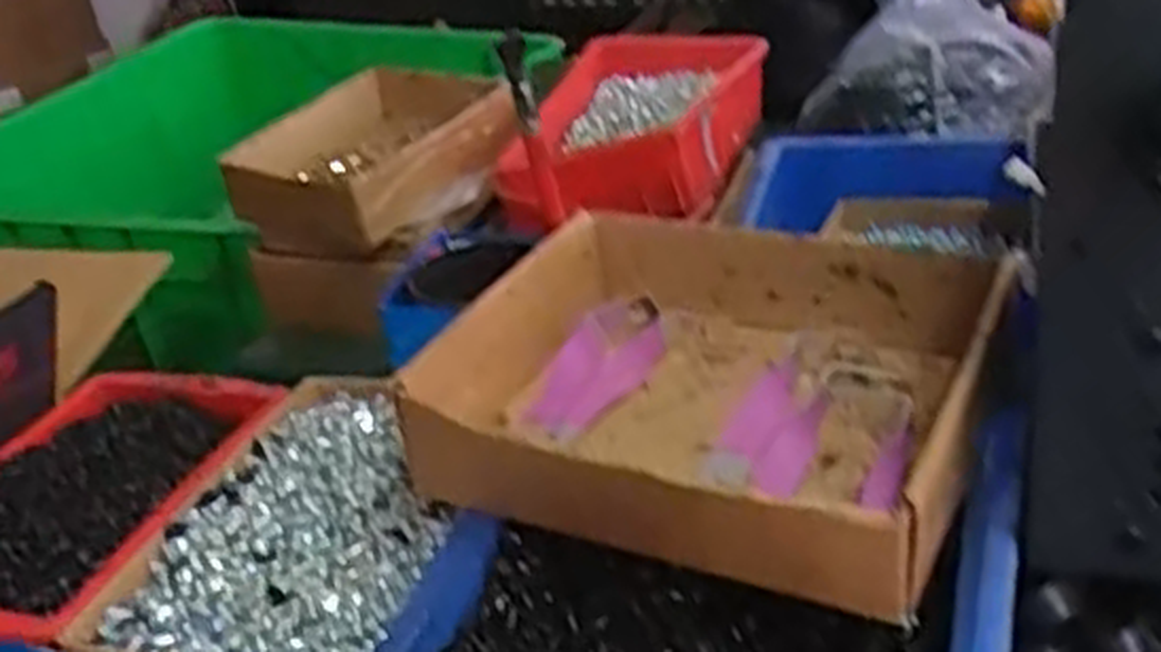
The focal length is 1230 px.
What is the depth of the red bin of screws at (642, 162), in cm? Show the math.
Endpoints: (503, 149), (742, 149)
Physical size ≈ 16.1 cm
Size in pixels = 742 - 503 = 239 px
Distance from the camera = focal length * physical size / size in pixels = 1230 * 16.1 / 239 = 82.9 cm
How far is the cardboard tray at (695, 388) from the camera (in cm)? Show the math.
Endpoints: (398, 371), (952, 524)
Physical size ≈ 24.7 cm
Size in pixels = sqrt((952 - 398)^2 + (524 - 371)^2) = 575 px
Distance from the camera = focal length * physical size / size in pixels = 1230 * 24.7 / 575 = 52.8 cm
